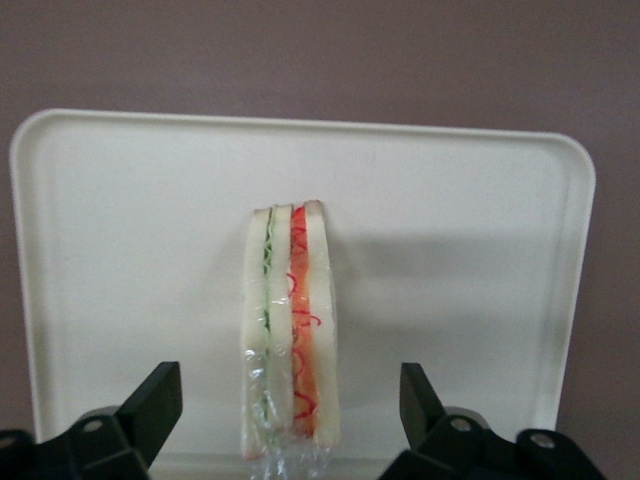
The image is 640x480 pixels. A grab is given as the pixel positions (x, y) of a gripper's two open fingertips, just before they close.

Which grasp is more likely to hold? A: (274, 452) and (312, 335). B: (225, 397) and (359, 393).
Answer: B

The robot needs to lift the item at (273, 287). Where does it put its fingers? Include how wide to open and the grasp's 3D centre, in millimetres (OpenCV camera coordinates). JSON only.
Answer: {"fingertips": [[230, 330], [354, 327]], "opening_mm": 70, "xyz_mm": [-17, 47, 220]}

